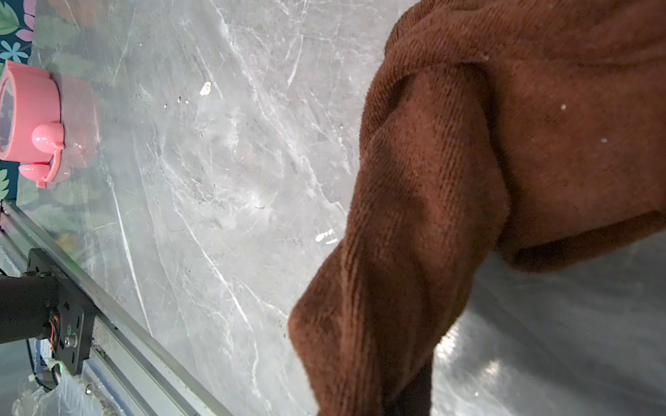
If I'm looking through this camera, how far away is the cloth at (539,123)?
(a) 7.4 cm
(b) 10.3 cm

(b) 10.3 cm

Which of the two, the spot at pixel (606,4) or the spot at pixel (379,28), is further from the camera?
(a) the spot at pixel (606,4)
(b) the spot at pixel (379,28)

(b) the spot at pixel (379,28)

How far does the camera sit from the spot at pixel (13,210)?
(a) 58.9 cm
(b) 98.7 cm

(a) 58.9 cm

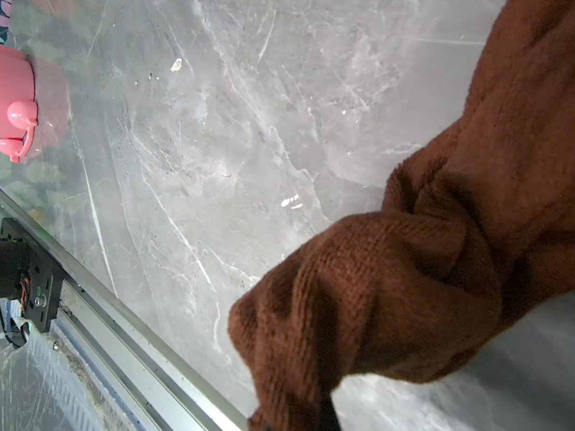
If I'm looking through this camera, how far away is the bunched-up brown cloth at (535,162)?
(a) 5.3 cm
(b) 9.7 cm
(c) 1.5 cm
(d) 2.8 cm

(b) 9.7 cm

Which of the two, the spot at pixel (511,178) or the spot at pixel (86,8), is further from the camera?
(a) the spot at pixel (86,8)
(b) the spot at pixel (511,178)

(a) the spot at pixel (86,8)

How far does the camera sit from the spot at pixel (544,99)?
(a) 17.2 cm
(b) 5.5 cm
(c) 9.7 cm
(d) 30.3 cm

(c) 9.7 cm

